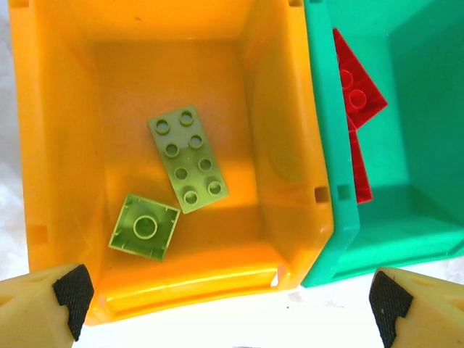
Query: From the fingertips, how far forward (along the gripper axis) is the green bin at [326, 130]?
Result: roughly 2.1 inches
Query: Does the square lime brick at [143, 226] appear on the left or right relative to the tool tip?
Result: left
Query: Give the lateral move that would center the gripper on the long lime brick at [188, 158].
Result: left by 1.0 inches
Query: How far forward until the jaws are level with the long lime brick at [188, 158]?
Result: roughly 3.8 inches
Query: What left/right and up/down correction puts the green bin dead ahead of the jaws?
Result: right by 1.7 inches; up by 1.4 inches
Query: If the hand keeps moving straight where it points, how far until the fingertips are level with the square lime brick at [143, 226]?
Result: roughly 2.6 inches
